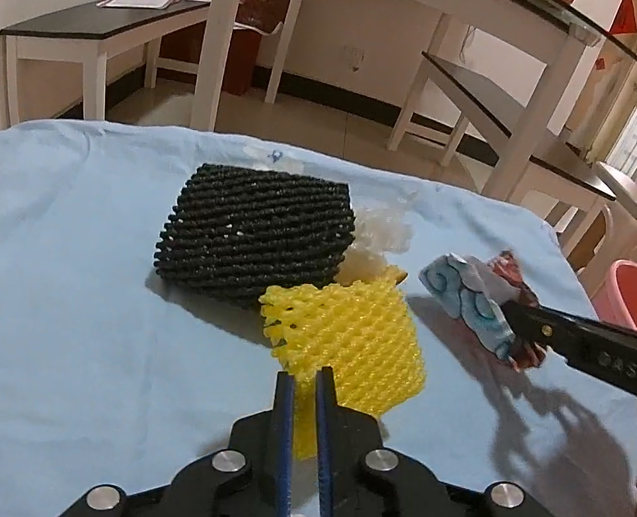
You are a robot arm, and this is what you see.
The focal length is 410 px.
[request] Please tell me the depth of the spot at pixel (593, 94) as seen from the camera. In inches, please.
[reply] 102.4
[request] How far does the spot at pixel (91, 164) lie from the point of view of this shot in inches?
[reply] 10.2
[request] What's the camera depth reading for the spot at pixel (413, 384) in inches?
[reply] 6.3
